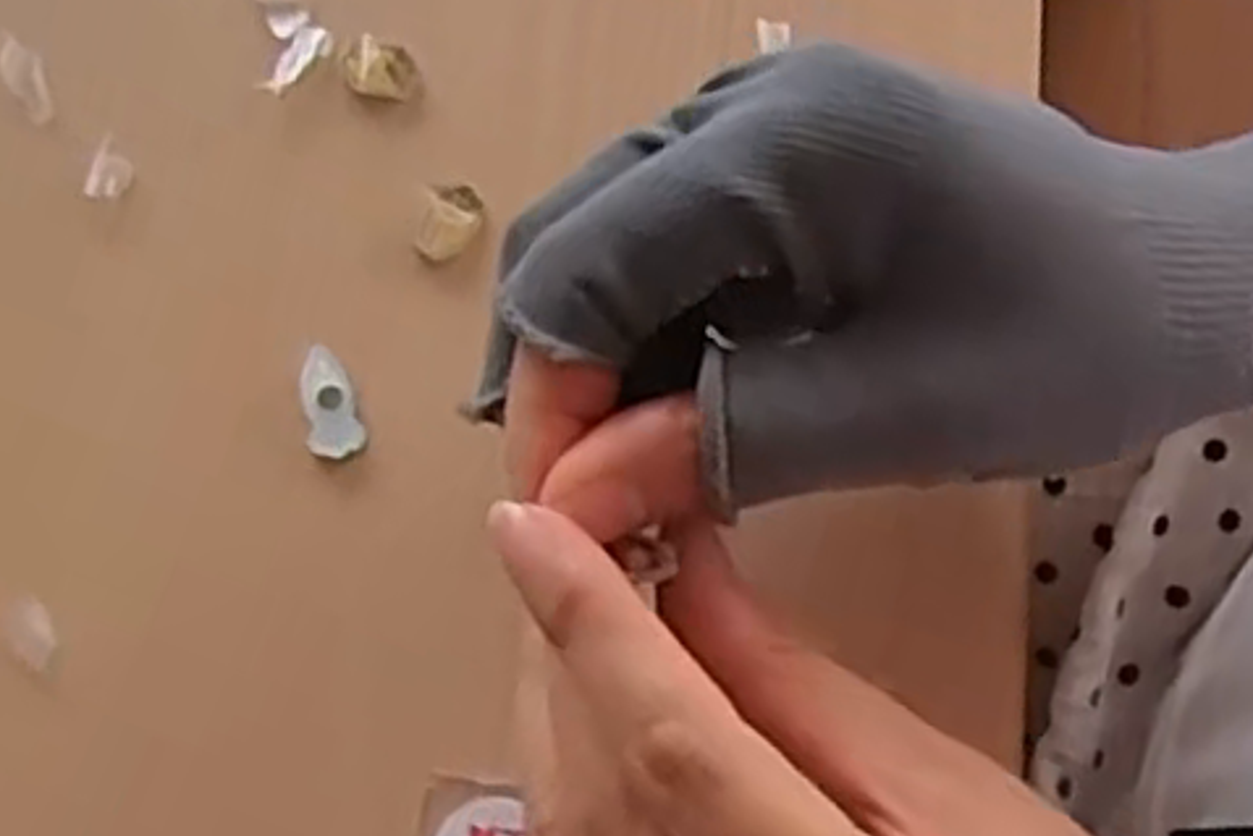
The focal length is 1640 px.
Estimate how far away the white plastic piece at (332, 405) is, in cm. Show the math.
Opposite edges: (314, 346), (346, 465)
Actual size ≈ 2.4 cm
Size in the image = √((346 - 314)² + (465 - 346)²) = 123 px
Depth = focal length · actual size / size in the image = 1640 · 2.4 / 123 = 32.0 cm
